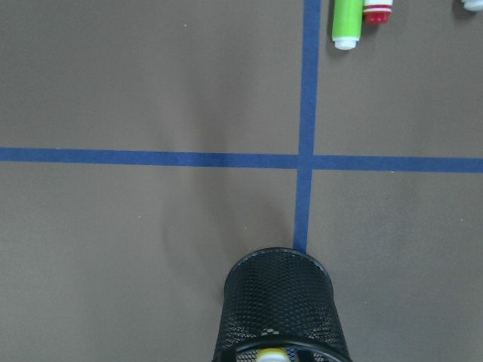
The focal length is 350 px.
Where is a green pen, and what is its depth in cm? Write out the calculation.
Location: (343, 39)
Endpoints: (332, 23), (361, 25)
Span in the image = sqrt((361 - 332)**2 + (25 - 23)**2) = 29 px
True span ~ 1.6 cm
Distance = focal length * true span / span in the image = 350 * 1.6 / 29 = 19.3 cm
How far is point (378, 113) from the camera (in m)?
0.22
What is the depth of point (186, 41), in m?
0.22
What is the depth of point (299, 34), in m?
0.21
